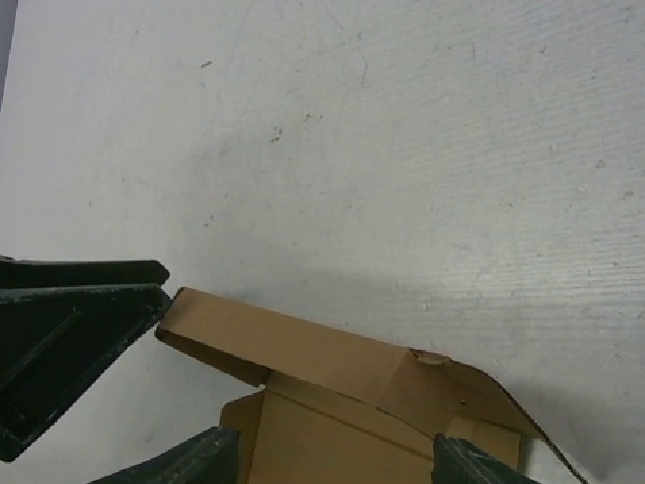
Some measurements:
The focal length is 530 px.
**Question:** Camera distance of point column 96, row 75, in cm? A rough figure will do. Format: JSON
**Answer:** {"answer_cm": 52}

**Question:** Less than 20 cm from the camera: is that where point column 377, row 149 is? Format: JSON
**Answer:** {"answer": false}

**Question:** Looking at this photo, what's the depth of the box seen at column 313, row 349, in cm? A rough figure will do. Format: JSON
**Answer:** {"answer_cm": 19}

